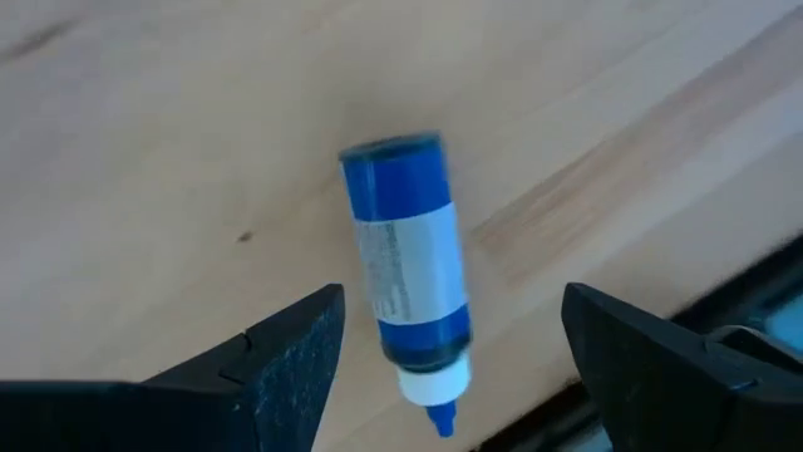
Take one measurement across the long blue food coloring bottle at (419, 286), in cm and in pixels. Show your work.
Physical size ≈ 3.3 cm
Edges: (369, 297), (463, 278)
Size in pixels = √((463 − 369)² + (297 − 278)²) = 96 px
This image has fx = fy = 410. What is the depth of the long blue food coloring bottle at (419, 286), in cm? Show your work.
Depth = focal length × physical size / size in pixels = 410 × 3.3 / 96 = 14.1 cm
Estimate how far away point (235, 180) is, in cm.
14.8
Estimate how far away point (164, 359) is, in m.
0.16
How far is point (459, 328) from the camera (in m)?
0.14
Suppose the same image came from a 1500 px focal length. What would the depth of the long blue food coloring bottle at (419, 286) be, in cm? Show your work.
Depth = focal length × physical size / size in pixels = 1500 × 3.3 / 96 = 51.6 cm
